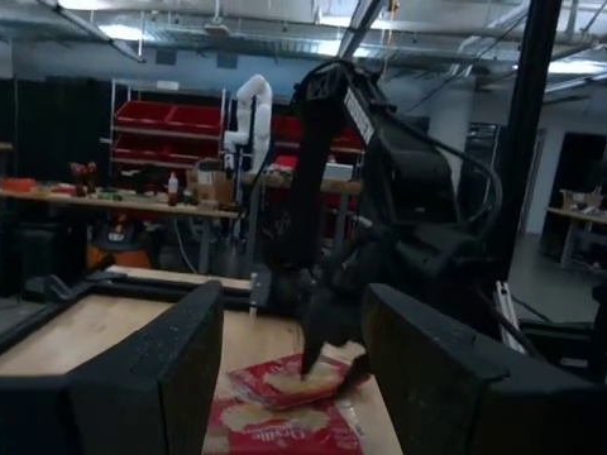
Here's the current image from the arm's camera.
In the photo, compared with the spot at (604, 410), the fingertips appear higher.
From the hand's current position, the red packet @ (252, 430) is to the left.
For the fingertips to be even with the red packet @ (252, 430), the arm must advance 237 mm.
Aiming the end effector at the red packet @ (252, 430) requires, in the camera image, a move down.
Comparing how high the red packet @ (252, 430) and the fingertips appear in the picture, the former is lower.
